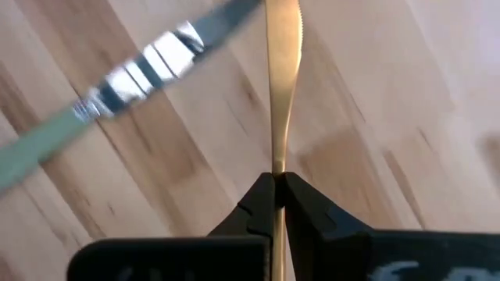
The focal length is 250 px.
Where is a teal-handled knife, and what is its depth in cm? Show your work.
Position in the image: (169, 57)
Edges: (112, 71), (134, 102)
Apparent span = √((134 − 112)² + (102 − 71)²) = 38 px
Physical span ≈ 2.0 cm
Distance = focal length × physical span / apparent span = 250 × 2.0 / 38 = 13.2 cm
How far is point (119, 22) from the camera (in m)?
0.14
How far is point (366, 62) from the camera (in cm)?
13.7
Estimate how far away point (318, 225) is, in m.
0.06
